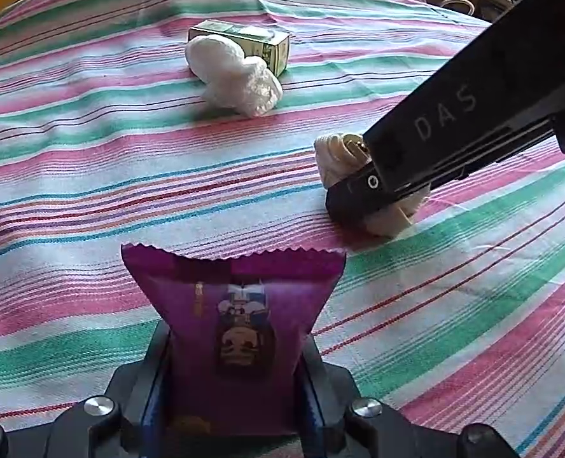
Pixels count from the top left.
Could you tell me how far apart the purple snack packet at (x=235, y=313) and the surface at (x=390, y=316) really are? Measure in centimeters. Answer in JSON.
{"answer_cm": 7.7}

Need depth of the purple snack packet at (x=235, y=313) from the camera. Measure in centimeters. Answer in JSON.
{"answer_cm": 8.9}

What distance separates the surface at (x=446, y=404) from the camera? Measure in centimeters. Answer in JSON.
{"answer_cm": 11.9}

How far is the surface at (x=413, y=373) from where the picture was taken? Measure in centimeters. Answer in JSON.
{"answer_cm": 12.7}

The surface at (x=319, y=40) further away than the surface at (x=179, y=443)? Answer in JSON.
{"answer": true}

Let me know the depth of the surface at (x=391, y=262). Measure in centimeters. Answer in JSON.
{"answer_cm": 16.4}

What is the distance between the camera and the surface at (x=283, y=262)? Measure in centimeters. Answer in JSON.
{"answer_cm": 9.2}

